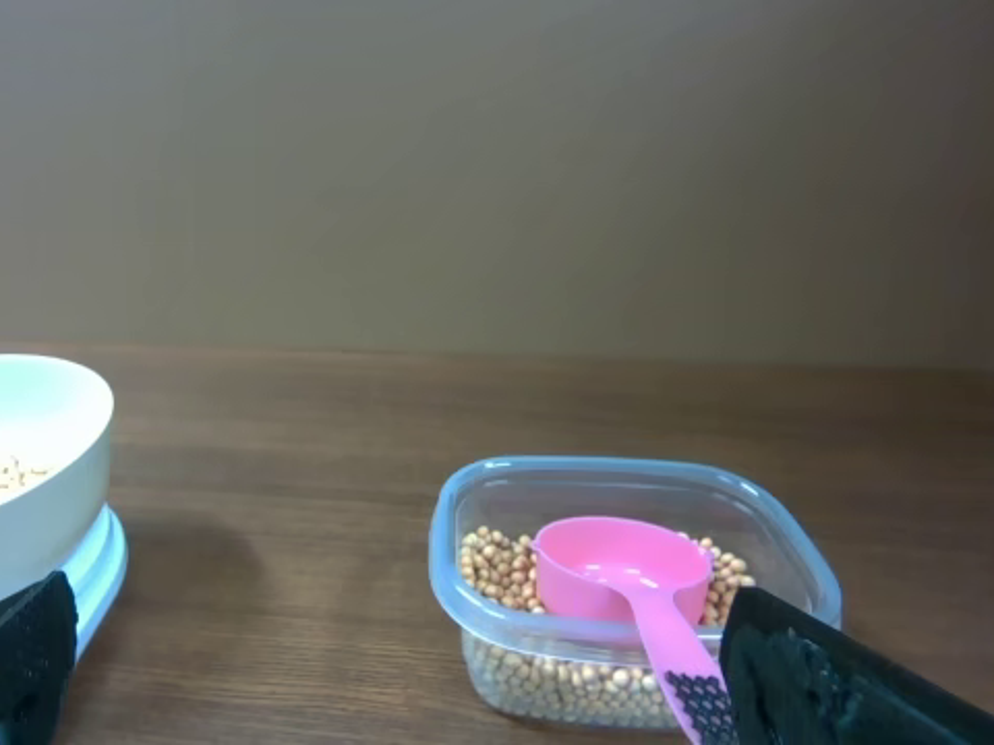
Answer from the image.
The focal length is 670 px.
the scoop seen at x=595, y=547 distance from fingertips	0.248 m
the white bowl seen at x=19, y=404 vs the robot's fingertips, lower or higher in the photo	higher
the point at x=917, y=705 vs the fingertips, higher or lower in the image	lower
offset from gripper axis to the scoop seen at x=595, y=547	right by 0.091 m, down by 0.138 m
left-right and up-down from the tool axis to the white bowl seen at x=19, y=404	left by 0.219 m, down by 0.104 m
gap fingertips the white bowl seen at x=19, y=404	0.358 m
